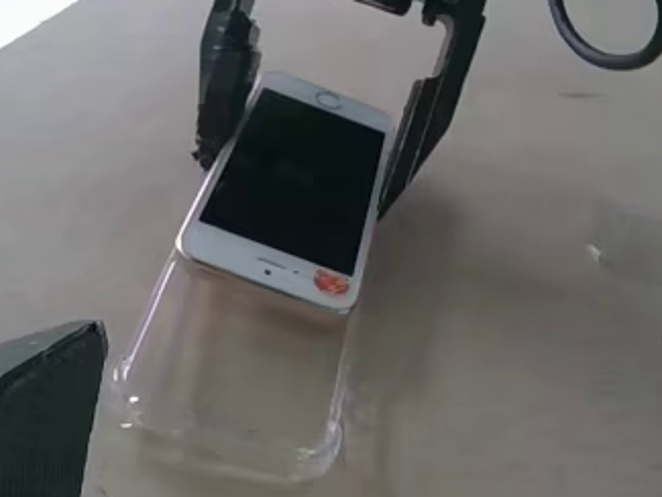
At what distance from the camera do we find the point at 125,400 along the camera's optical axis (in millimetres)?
208

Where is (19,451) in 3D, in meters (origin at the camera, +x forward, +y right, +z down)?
(0.072, -0.029, 0.019)

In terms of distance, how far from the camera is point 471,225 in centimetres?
30.7

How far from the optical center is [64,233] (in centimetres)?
25.5

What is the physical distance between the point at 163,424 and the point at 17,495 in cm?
13.7

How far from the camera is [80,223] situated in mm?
260

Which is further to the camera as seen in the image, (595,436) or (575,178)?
(575,178)

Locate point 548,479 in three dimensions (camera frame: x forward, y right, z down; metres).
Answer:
(0.214, 0.059, 0.063)

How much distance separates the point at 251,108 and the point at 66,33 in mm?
120

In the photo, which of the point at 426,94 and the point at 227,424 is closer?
the point at 227,424

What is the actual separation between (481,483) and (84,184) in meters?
0.166

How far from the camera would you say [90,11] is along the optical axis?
380 millimetres

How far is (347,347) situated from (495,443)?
0.169ft

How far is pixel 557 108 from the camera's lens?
1.311 feet

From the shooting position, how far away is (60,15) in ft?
1.219

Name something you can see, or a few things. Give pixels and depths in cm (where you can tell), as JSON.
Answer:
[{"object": "clear plastic phone case", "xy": [233, 390]}, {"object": "white smartphone", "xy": [290, 190], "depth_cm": 26.5}]

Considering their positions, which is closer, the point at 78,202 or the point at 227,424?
the point at 227,424

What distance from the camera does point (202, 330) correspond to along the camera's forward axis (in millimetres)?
234
